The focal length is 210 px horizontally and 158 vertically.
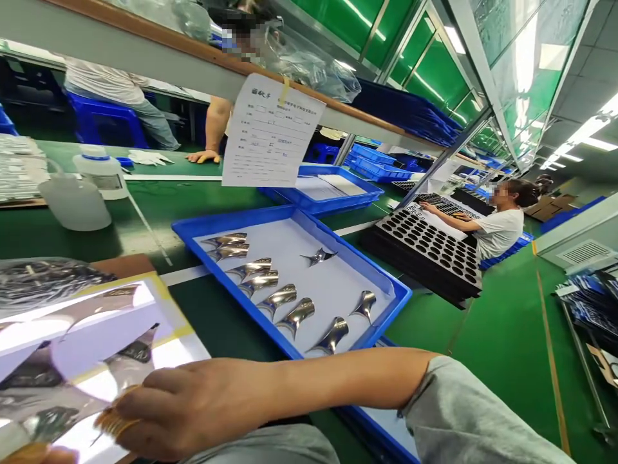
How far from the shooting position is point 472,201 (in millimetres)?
1882

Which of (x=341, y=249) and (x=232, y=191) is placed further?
(x=232, y=191)

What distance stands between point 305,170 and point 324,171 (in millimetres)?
125

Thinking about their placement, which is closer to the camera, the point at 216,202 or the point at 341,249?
the point at 341,249

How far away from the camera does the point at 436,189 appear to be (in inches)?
36.17

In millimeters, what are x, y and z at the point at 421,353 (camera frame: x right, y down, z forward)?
(156, 224, 263)

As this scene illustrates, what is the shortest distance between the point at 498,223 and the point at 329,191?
3.691ft

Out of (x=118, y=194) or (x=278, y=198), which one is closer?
(x=118, y=194)

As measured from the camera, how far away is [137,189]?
780mm

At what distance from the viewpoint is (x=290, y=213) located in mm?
790

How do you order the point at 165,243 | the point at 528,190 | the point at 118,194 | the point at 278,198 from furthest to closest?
the point at 528,190 > the point at 278,198 > the point at 118,194 > the point at 165,243

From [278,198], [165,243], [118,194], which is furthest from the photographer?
[278,198]

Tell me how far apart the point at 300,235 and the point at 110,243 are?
47.9 cm

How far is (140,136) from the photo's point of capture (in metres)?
2.08

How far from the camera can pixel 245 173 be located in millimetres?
386

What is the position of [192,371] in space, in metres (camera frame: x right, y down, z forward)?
(-0.108, 0.178, 0.230)

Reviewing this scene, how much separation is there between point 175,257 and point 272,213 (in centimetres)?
30.9

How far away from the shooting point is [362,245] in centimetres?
75.3

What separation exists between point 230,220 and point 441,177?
0.87 metres

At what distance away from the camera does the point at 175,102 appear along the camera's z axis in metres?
3.17

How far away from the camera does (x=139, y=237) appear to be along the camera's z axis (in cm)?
63.8

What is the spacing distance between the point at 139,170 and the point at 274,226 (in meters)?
0.59

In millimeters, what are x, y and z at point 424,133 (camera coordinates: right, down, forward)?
(316, -362, 507)
